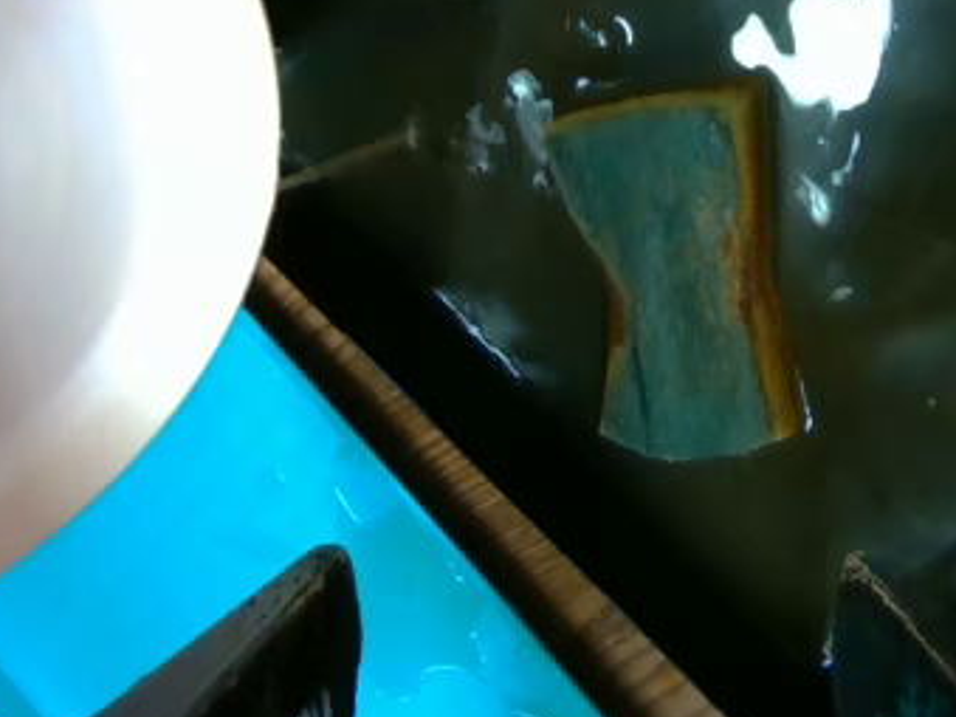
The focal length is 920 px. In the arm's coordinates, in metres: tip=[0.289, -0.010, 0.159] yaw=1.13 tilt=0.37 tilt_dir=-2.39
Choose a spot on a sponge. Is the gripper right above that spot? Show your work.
Sponge: pixel (683, 269)
Going straight down, the gripper lands at: (805, 228)
Error right in the image ≈ -0.028 m
Error up in the image ≈ -0.009 m
Image right, in the arm's axes = (cos(yaw), sin(yaw)) = (cos(1.13), sin(1.13)) = (0.427, 0.904)
Image up, in the arm's axes = (-sin(yaw), cos(yaw)) = (-0.904, 0.427)
Move = error right × image right + error up × image up = -0.028 × (0.427, 0.904) + (-0.009) × (-0.904, 0.427) = (-0.004, -0.029) m
Target = tip + move = (0.289, -0.010) + (-0.004, -0.029) = (0.285, -0.039) m
Distance to move = √((-0.004)² + (-0.029)²) = 0.029 m
Lined up (within 0.02 m)? 0.029 ≥ 0.02, so no
